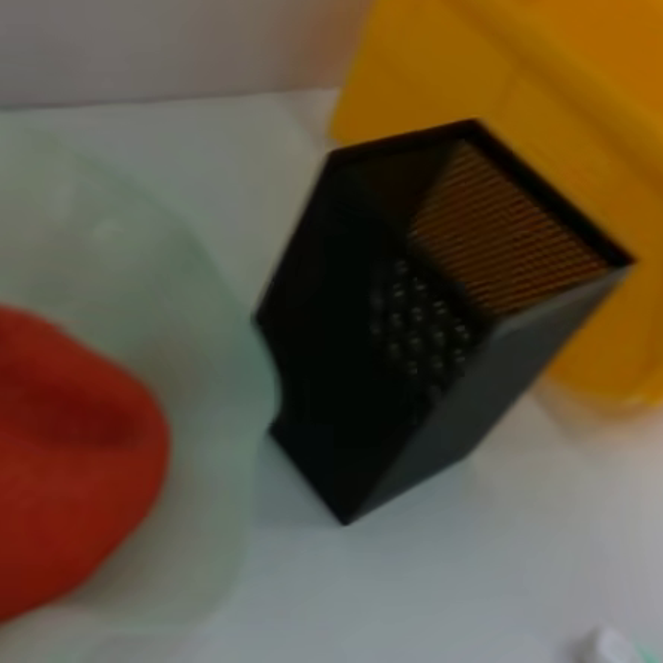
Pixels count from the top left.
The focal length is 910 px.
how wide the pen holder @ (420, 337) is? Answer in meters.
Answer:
About 0.124 meters
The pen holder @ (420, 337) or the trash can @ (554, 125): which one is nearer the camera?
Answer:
The pen holder
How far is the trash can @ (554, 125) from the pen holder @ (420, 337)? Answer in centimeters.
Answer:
About 13.9 centimeters
